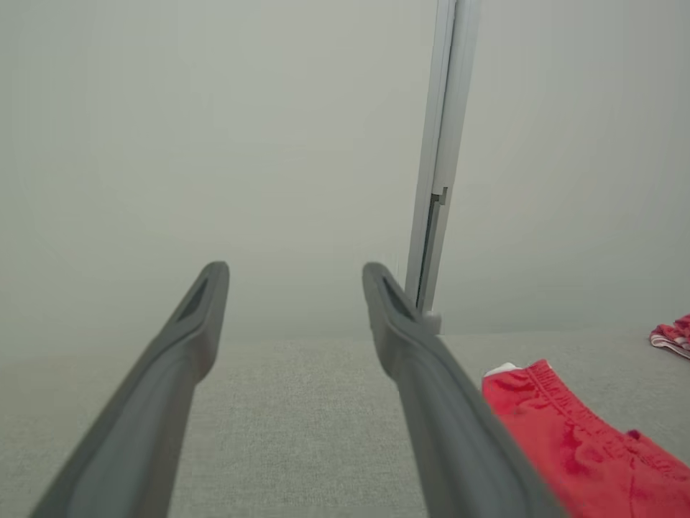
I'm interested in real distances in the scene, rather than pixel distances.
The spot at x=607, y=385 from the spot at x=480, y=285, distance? 389mm
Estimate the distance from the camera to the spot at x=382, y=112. 600mm
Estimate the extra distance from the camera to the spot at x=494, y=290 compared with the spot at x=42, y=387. 437mm
